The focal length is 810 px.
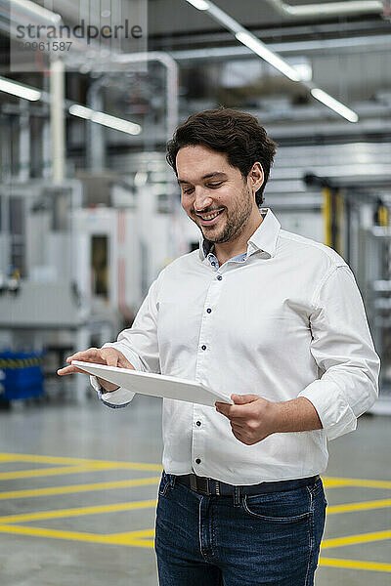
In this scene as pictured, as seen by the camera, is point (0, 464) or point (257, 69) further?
point (257, 69)

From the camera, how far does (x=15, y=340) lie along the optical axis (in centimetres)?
929

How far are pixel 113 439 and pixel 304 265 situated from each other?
219 inches

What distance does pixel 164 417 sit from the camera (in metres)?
1.66

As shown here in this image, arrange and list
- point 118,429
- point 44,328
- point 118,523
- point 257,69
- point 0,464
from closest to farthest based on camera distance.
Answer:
1. point 118,523
2. point 0,464
3. point 118,429
4. point 44,328
5. point 257,69

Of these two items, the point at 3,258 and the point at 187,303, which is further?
the point at 3,258

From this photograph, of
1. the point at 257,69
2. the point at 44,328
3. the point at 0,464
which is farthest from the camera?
the point at 257,69

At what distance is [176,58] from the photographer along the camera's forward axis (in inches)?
500

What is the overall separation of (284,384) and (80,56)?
388 inches

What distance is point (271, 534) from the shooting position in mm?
1521

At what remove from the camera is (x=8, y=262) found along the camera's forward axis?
9602mm

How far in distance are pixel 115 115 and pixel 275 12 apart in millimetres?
3434

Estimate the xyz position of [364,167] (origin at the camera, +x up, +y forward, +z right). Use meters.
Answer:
(2.26, 14.59, 3.04)

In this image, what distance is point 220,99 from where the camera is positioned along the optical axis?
1486 centimetres

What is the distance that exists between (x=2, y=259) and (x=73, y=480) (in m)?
4.69

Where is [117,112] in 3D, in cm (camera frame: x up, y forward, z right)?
(299, 1345, -129)

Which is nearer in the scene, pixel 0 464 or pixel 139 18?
pixel 0 464

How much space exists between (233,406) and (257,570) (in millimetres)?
398

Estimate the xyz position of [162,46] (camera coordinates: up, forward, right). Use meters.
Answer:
(3.88, 12.72, -0.51)

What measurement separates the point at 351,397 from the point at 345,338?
0.11m

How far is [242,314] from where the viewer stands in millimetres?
1516

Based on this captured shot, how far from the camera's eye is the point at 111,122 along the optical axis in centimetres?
1284

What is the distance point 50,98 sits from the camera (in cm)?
1087
